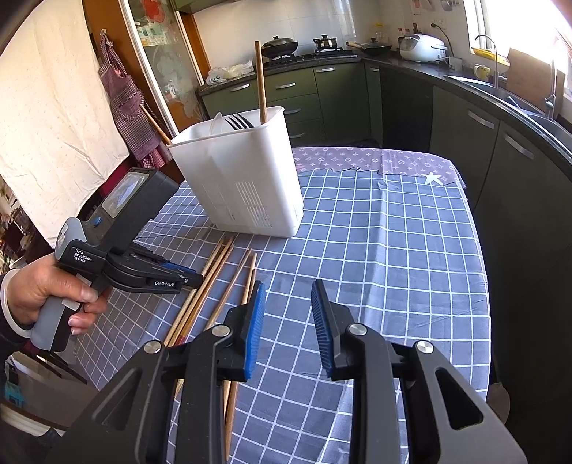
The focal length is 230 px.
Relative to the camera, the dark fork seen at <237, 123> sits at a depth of 250 mm.
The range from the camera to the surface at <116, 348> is 230 mm.
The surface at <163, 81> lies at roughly 994 mm from the camera.
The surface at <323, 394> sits 164 mm from the camera.
